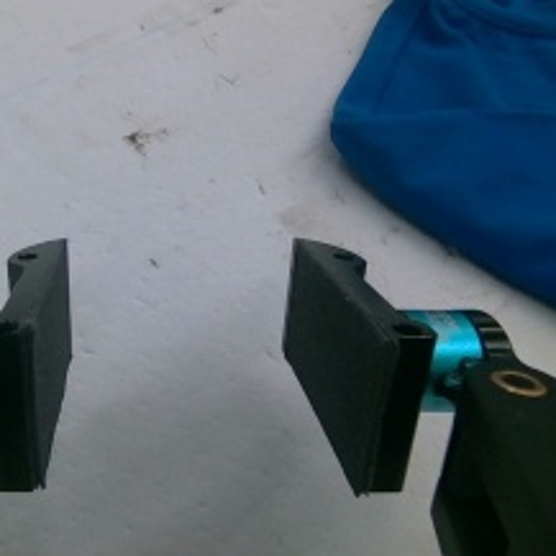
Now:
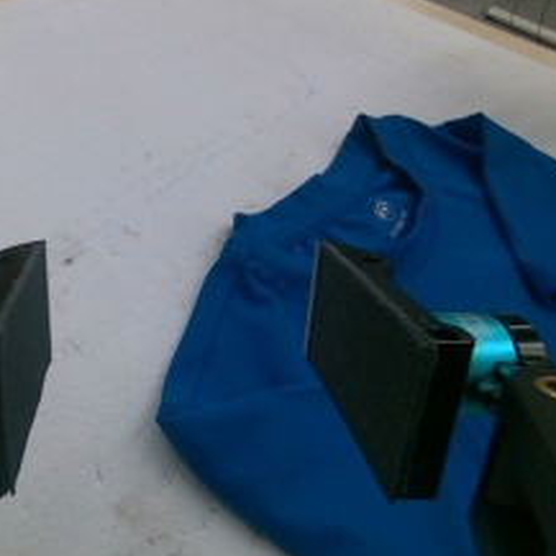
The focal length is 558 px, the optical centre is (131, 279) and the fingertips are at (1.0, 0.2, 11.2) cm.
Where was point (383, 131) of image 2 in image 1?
out of view
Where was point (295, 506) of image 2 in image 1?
[501, 217]
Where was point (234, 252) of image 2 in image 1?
out of view
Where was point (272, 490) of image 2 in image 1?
[472, 200]
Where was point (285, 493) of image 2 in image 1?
[488, 204]
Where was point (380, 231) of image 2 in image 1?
out of view
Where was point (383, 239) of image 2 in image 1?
out of view
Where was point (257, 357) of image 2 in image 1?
[444, 92]
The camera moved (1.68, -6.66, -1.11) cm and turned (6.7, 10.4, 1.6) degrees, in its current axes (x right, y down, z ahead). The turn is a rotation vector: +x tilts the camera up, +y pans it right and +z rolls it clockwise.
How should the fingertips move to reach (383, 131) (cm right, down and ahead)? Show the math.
In image 1: out of view, so can't triangulate
Depth ≈ 29.6 cm
Right of the camera = (x - centre x) * depth / focal length = (383 - 131) * 29.6 / 558 = 13.4 cm
Down from the camera = (y - centre y) * depth / focal length = (131 - 279) * 29.6 / 558 = -7.9 cm
Offset = (right, down, depth) - fingertips = (13.4, -7.9, 29.6) - (1.0, 0.2, 11.2) = (12.4, -8.1, 18.4) cm
Would closing now pinch that exact spot? no
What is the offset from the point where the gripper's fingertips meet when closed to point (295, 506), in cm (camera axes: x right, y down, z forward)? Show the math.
In image 1: (501, 217)
Lens distortion: small
With the camera's turn undone = (501, 217) rotated by (-6.7, -10.4, -1.6) degrees = (367, 277)
Parallax in y = 277 - 506 = -229 px
Pixels from centre = 277 - 279 = -2 px
Depth = (focal length * move down - pixels from centre * move ahead) / parallax = (558 * (-6.66) - (-2) * (-1.11)) / (-229) = (-3716.28 - 2.22) / (-229) = -3718.5 / (-229) = 16.2 cm
Right of the camera = (x - centre x) * depth / focal length = (295 - 131) * 16.2 / 558 = 4.8 cm
Down from the camera = (y - centre y) * depth / focal length = (506 - 279) * 16.2 / 558 = 6.6 cm
Offset = (right, down, depth) - fingertips = (4.8, 6.6, 16.2) - (1.0, 0.2, 11.2) = (3.8, 6.4, 5.0) cm
Would closing now pinch that exact spot? no
